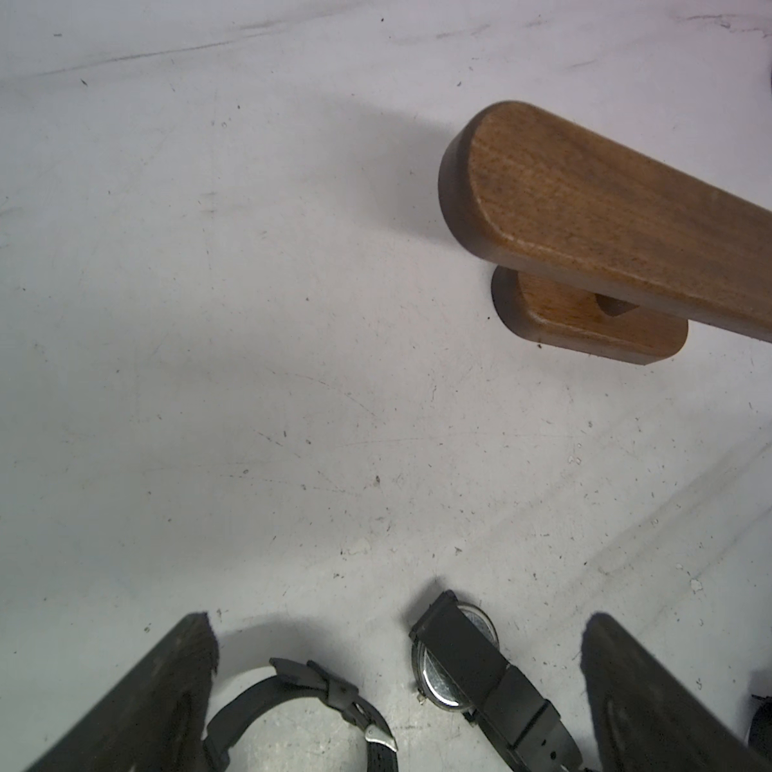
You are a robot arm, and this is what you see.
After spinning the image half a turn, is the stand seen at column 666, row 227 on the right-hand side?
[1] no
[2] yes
1
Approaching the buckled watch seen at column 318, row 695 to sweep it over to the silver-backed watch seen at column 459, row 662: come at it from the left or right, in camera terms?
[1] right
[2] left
2
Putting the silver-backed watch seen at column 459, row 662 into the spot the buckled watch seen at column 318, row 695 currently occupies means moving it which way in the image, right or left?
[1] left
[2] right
1
